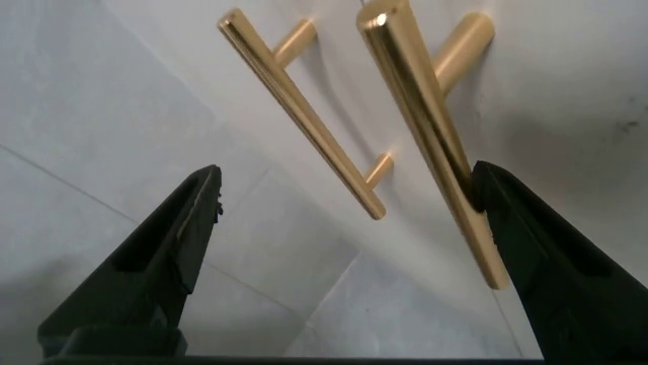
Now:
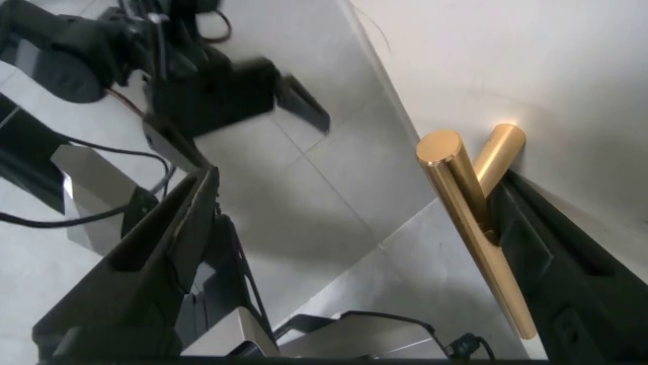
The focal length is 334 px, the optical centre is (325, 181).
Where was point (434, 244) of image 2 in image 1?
[360, 311]
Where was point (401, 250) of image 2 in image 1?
[330, 327]
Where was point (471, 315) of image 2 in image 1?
out of view
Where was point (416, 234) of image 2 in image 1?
[341, 305]
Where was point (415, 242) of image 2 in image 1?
[342, 314]
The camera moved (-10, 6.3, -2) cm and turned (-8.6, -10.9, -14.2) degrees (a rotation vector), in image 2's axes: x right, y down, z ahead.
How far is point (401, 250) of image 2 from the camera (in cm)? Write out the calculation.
Match in image 1: (330, 327)
Lens distortion: small
Corrected for the turn = (330, 327) rotated by (8.6, 10.9, 14.2) degrees = (363, 277)
Parallax in x = 363 - 401 = -38 px
Pixels from centre = 363 - 325 = 38 px
Depth = (focal length * move right - pixels from centre * move ahead) / parallax = (334 * (-10) - 38 * (-2)) / (-38) = (-3340 - (-76)) / (-38) = -3264 / (-38) = 85.9 cm
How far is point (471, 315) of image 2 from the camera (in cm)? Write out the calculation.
Match in image 1: out of view, so can't triangulate
Estimated depth ≈ 69.4 cm
